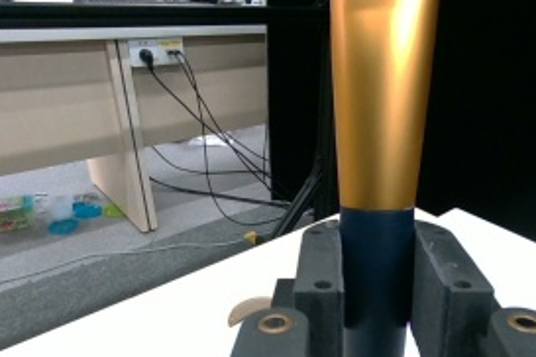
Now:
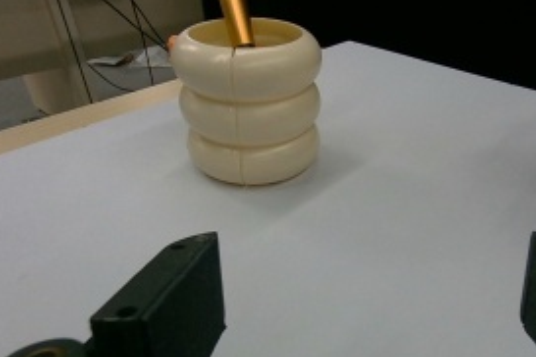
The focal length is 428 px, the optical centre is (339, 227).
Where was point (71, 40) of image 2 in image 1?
[132, 128]
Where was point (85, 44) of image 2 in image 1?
[145, 131]
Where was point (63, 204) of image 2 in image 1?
out of view
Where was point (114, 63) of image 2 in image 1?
[175, 140]
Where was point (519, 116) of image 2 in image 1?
out of view
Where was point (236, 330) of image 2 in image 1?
out of view
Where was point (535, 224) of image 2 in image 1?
out of view
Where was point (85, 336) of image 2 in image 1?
out of view
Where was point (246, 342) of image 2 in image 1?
out of view
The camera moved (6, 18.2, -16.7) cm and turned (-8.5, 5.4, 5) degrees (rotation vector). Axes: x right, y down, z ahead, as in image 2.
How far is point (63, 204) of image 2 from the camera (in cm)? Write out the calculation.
Match in image 1: out of view, so can't triangulate
Depth ≈ 29.2 cm
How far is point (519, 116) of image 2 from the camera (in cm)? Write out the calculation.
Match in image 1: out of view, so can't triangulate
Depth ≈ 45.4 cm
